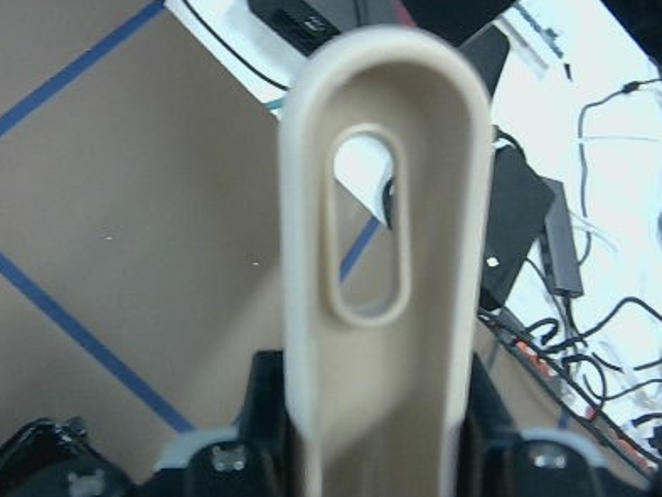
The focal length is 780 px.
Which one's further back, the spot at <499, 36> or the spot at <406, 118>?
spot at <499, 36>

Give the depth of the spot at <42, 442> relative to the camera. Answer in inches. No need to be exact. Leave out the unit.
16

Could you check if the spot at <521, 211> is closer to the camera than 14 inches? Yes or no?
no

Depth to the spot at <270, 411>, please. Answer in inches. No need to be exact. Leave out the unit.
5

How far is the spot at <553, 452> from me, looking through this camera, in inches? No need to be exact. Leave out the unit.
4

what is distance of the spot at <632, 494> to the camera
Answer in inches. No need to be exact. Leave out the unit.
4

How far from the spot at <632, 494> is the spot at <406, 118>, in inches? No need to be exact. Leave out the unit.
3

